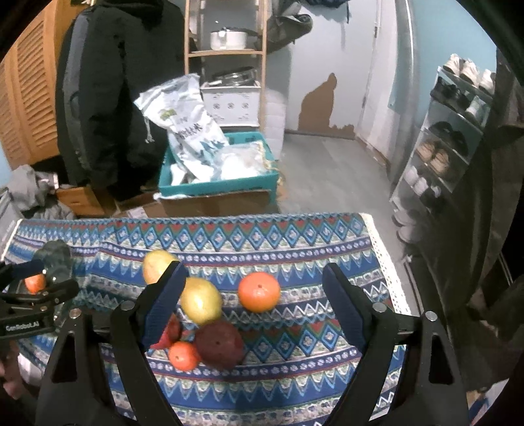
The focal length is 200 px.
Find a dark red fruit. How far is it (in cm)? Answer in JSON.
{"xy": [219, 343], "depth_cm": 21.7}
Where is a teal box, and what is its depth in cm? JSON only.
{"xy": [268, 181], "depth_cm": 57.9}
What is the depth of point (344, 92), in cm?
134.7
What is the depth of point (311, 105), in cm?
144.6
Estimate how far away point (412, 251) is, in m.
0.789
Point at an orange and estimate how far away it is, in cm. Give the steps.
Position in the image: (259, 289)
Opposite edges: (237, 292), (280, 292)
Apparent size = 280 - 237 = 43 px
True size ~ 6.4 cm
Depth = focal length * true size / apparent size = 200 * 6.4 / 43 = 29.8 cm
